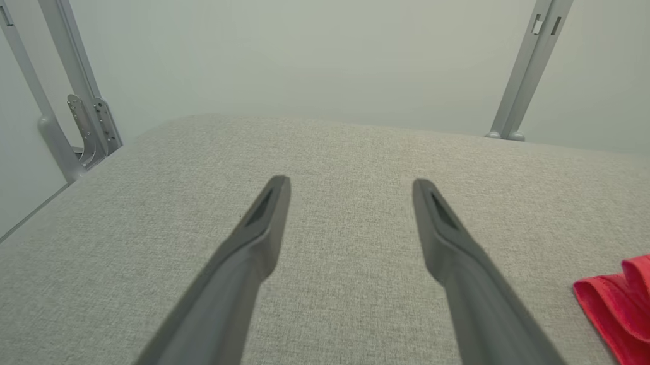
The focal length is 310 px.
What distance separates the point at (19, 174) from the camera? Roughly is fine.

The point at (19, 174) lies at roughly 59 centimeters from the camera.

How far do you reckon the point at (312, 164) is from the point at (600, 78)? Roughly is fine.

The distance separating the point at (312, 164) and the point at (600, 78) is roughly 68 centimeters.

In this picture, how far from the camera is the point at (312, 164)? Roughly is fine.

From where the picture was taken, the point at (312, 164) is about 33 centimeters away.

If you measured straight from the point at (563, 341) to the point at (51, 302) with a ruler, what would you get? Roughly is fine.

The point at (563, 341) and the point at (51, 302) sit about 33 centimeters from each other.

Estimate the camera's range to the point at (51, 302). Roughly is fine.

In this image, the depth of the point at (51, 302) is roughly 21 centimeters.

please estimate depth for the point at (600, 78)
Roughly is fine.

The point at (600, 78) is at a depth of 60 centimeters.

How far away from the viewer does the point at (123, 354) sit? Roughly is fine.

The point at (123, 354) appears at a camera distance of 18 centimeters.

